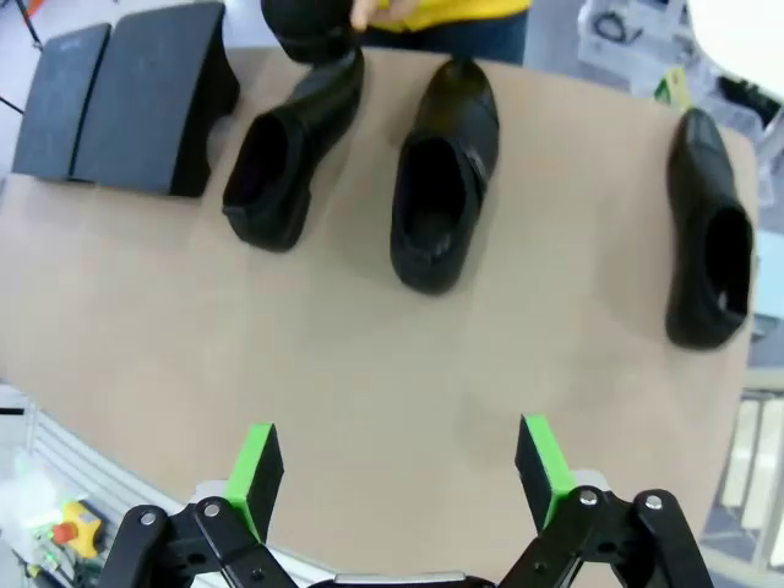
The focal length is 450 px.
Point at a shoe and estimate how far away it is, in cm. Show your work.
Position in the image: (450, 147)
Opposite edges: (399, 161), (485, 188)
Size in pixels = √((485 - 399)² + (188 - 161)²) = 90 px
Actual size ≈ 8.0 cm
Distance from the camera = focal length × actual size / size in pixels = 450 × 8.0 / 90 = 40.0 cm
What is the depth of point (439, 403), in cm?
42.7
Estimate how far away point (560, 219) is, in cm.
43.5
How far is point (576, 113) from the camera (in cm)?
44.9
